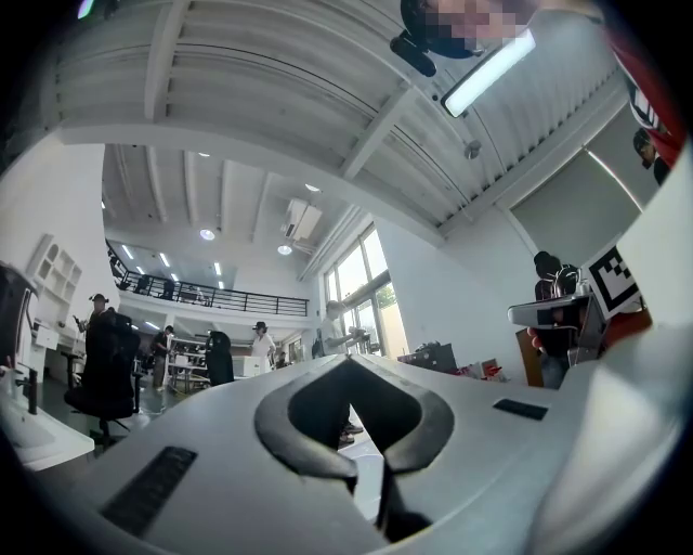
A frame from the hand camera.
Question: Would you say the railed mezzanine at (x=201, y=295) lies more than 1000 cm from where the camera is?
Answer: No

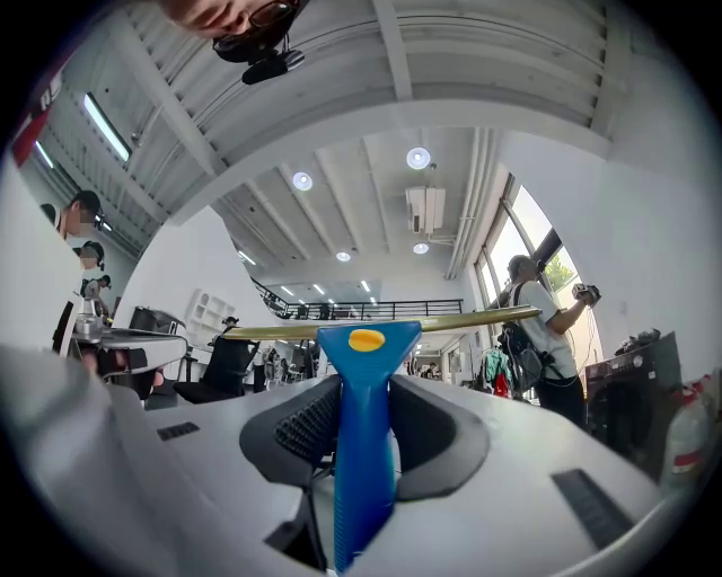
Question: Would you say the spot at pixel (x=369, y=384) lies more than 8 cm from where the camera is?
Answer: Yes

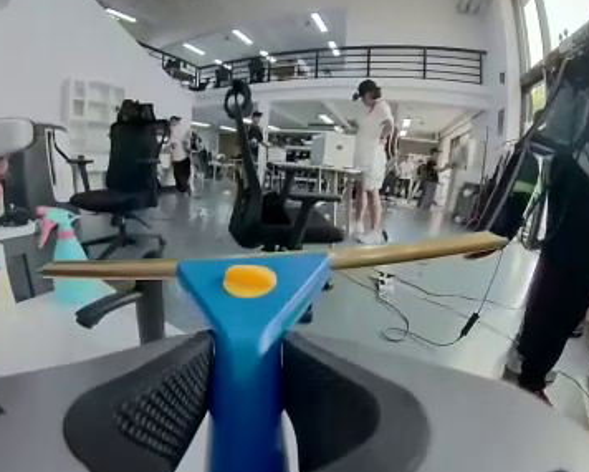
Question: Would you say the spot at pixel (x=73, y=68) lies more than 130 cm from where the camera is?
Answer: Yes

